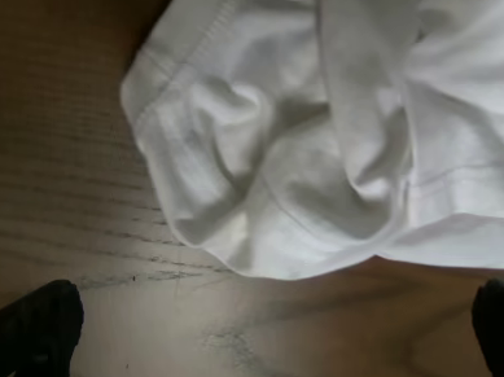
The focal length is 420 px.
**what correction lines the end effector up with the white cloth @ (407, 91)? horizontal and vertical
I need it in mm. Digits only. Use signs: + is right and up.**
(58, 14)

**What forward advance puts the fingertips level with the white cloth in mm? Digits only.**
110

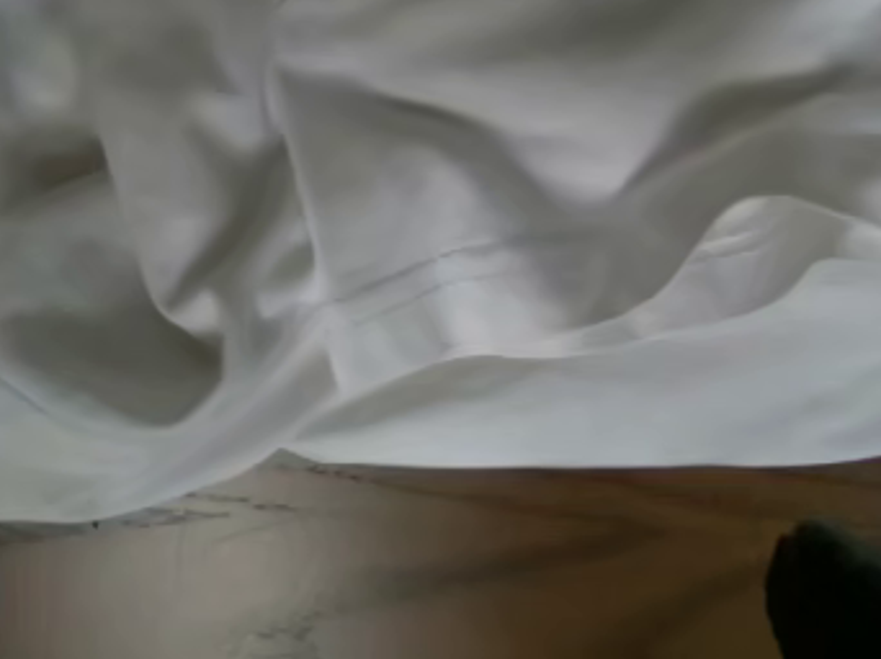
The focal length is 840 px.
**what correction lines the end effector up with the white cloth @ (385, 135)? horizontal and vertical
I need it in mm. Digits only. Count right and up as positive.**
(1, 18)

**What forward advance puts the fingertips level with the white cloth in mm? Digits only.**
108

